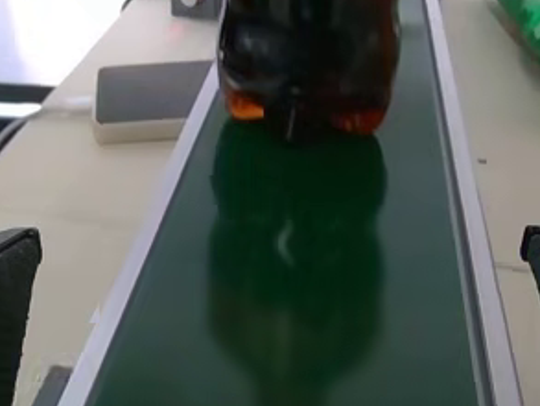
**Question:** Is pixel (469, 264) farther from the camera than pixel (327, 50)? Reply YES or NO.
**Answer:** NO.

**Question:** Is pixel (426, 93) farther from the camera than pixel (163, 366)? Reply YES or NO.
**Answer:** YES.

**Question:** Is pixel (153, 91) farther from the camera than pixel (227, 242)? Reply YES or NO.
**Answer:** YES.

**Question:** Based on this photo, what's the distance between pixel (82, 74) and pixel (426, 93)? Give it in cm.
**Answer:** About 25cm.

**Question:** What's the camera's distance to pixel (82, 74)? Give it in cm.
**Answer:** About 45cm.

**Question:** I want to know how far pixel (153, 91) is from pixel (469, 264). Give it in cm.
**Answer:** About 26cm.

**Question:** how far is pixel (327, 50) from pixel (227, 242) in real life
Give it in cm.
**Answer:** About 7cm.

